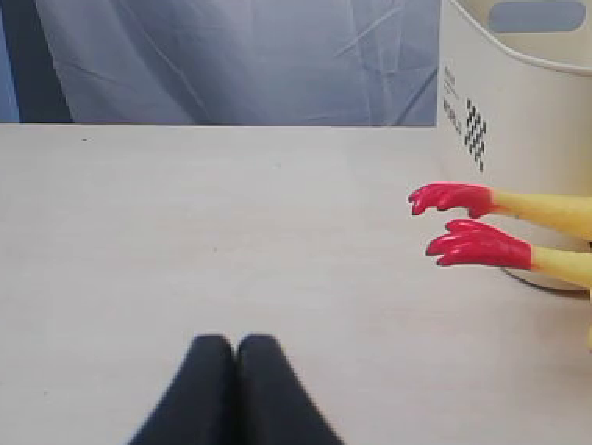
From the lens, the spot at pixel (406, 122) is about 87 centimetres away.
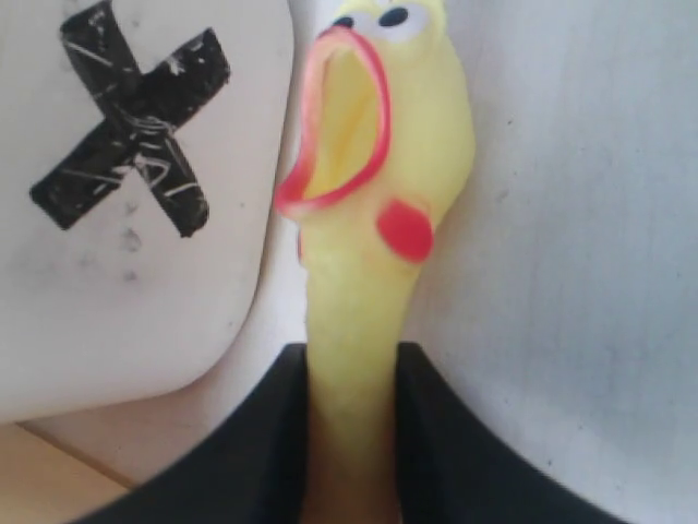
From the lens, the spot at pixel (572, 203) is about 12 centimetres away.
